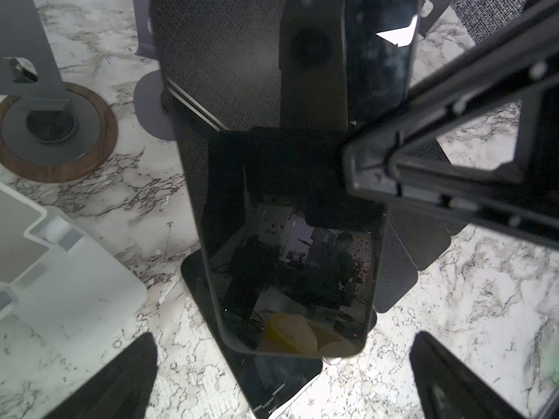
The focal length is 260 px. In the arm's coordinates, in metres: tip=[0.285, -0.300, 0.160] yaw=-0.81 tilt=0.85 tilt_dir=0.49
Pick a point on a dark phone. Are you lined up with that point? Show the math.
Dark phone: pixel (273, 379)
Spot straight below the gripper: (230, 320)
Gap right in the image: about 0.039 m
Gap up in the image: about -0.044 m
Image right, in the arm's axes = (cos(yaw), sin(yaw)) = (cos(-0.81), sin(-0.81)) = (0.689, -0.724)
Image up, in the arm's axes = (-sin(yaw), cos(yaw)) = (0.724, 0.689)
Move = gap right * image right + gap up * image up = 0.039 * (0.689, -0.724) + (-0.044) * (0.724, 0.689) = (-0.005, -0.059) m
Target = tip + move = (0.285, -0.300) + (-0.005, -0.059) = (0.280, -0.359) m
Distance to move = sqrt((-0.005)^2 + (-0.059)^2) = 0.059 m
Lined up (within 0.02 m)? 0.059 >= 0.02, so no
